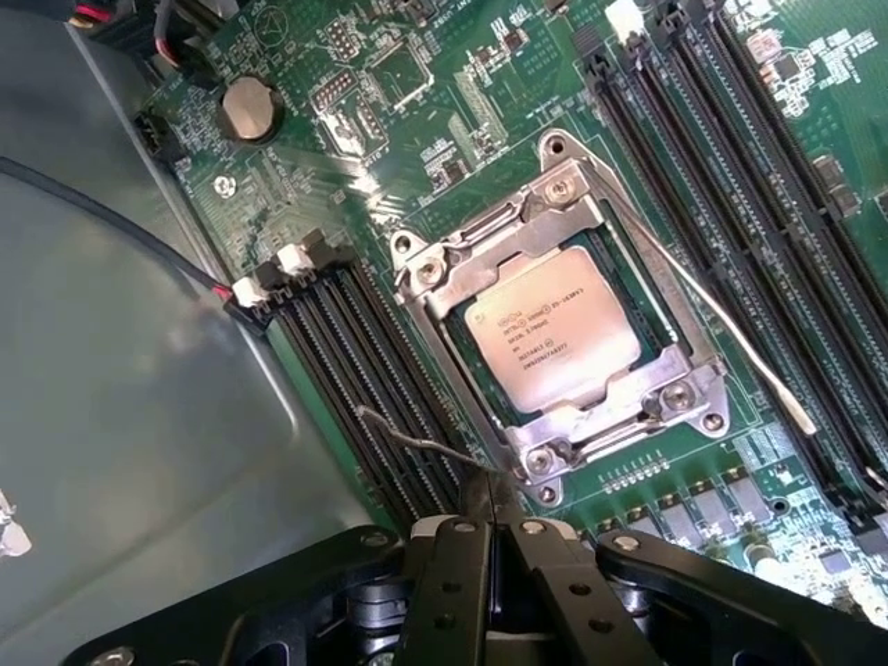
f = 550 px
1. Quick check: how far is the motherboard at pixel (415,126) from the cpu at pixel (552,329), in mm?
Around 77 mm.
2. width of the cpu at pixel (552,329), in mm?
Around 43 mm.
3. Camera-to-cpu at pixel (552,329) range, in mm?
Around 163 mm.
